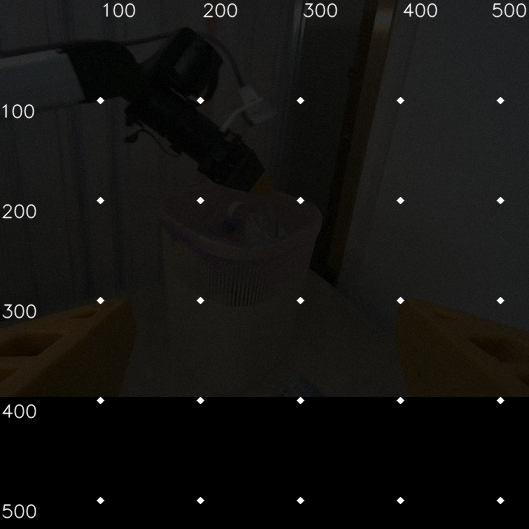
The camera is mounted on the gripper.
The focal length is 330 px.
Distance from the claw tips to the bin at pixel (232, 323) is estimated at 0.438 metres.
